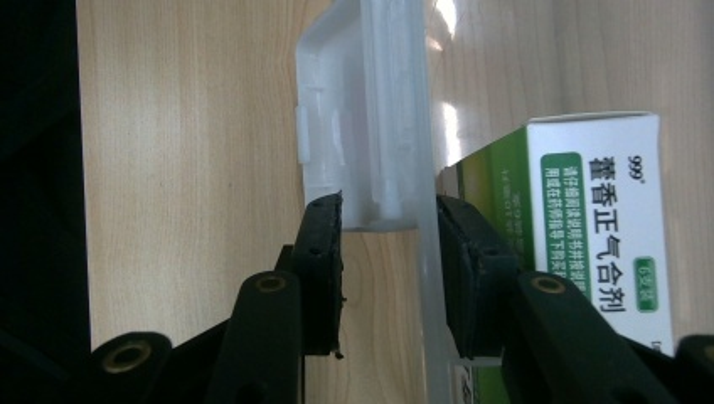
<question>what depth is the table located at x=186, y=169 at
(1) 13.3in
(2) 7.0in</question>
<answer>(2)</answer>
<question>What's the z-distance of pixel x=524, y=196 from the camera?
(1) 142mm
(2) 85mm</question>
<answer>(2)</answer>
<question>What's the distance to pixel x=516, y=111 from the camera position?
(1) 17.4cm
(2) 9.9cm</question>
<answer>(1)</answer>
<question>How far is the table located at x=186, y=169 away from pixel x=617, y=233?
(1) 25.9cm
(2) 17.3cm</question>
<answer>(2)</answer>
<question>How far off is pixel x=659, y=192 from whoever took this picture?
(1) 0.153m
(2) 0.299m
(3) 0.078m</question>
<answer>(3)</answer>
